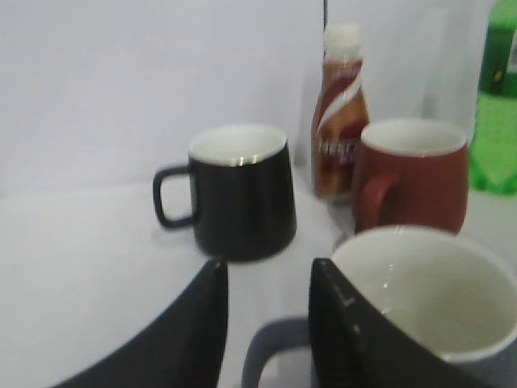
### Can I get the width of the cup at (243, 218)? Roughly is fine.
110 mm

